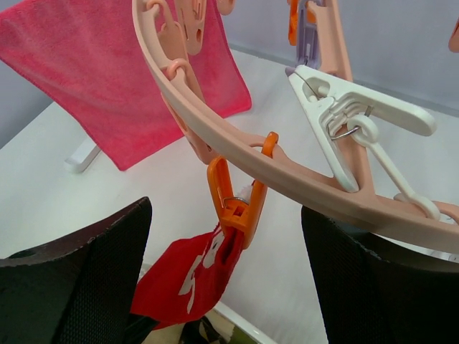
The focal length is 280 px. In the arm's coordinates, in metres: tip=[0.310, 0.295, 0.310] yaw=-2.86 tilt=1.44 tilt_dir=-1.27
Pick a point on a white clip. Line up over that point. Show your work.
White clip: pixel (351, 107)
Spot straight below the gripper: (226, 208)
Gap right in the picture ≈ 0.055 m
Gap up in the picture ≈ 0.010 m
Picture right, in the arm's axes = (cos(yaw), sin(yaw)) = (cos(-2.86), sin(-2.86)) = (-0.961, -0.278)
Picture up, in the arm's axes = (-sin(yaw), cos(yaw)) = (0.278, -0.961)
Move = gap right · picture right + gap up · picture up = 0.055 · (-0.961, -0.278) + 0.010 · (0.278, -0.961) = (-0.050, -0.025) m
Target = tip + move = (0.310, 0.295) + (-0.050, -0.025) = (0.260, 0.270) m
Length of the move = √((-0.050)² + (-0.025)²) = 0.056 m
Lined up before moving (within 0.02 m)? 0.056 ≥ 0.02, so no
